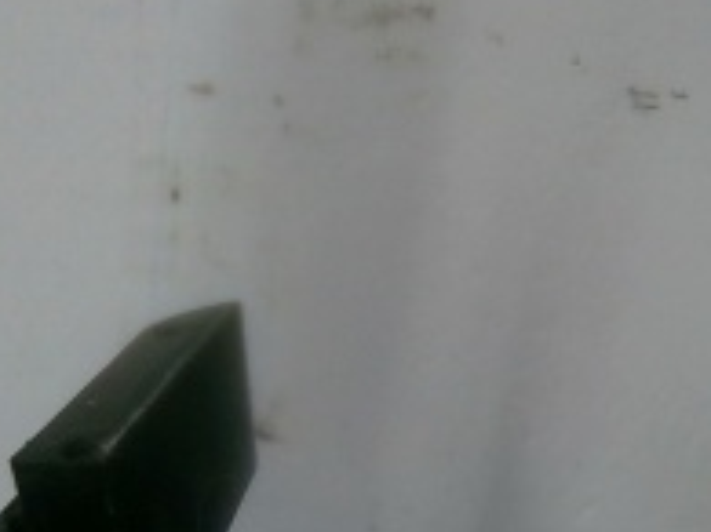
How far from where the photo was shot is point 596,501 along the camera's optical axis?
0.700ft

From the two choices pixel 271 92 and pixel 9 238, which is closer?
pixel 271 92

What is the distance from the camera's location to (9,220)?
0.256 meters

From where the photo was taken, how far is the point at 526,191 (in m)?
0.217

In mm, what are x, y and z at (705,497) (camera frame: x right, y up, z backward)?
(97, -64, -206)

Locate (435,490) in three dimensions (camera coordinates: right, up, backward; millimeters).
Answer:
(24, -65, -224)

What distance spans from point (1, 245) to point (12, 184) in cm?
1.9

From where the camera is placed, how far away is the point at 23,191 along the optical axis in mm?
255

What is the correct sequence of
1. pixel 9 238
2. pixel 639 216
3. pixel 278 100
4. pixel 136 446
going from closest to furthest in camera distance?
pixel 136 446
pixel 639 216
pixel 278 100
pixel 9 238

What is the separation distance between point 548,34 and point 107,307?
0.152 meters

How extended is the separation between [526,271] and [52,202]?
14.5 centimetres

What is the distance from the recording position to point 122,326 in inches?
9.74

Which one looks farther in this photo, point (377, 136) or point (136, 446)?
point (377, 136)

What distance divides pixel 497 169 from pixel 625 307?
52 mm

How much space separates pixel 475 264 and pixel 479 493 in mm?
66

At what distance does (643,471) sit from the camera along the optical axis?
0.210 m

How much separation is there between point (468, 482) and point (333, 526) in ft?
0.141

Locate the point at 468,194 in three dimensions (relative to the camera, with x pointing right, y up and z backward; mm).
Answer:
(32, 20, -221)

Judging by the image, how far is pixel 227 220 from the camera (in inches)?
9.40

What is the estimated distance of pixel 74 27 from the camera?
0.818 feet

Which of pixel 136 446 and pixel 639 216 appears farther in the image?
pixel 639 216

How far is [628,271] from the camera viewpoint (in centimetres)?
21.1

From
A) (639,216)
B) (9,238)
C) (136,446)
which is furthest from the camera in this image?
(9,238)
